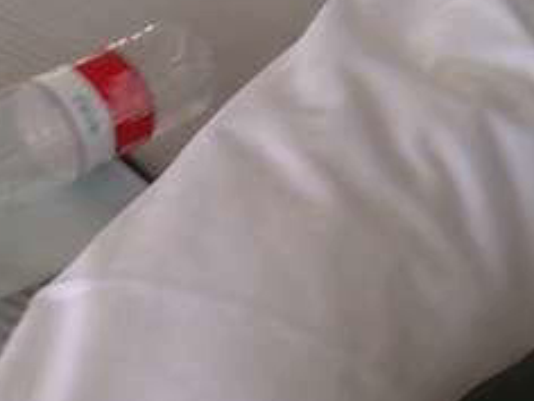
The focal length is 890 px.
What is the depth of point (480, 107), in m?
0.376
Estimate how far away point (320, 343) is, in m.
0.264
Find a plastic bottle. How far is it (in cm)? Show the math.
Location: (80, 114)
Endpoints: (35, 78), (78, 176)
Apparent span = √((78 - 35)² + (176 - 78)²) = 107 px
True span ≈ 5.9 cm
Depth = focal length × true span / apparent span = 890 × 5.9 / 107 = 49.1 cm
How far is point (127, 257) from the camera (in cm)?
29.2
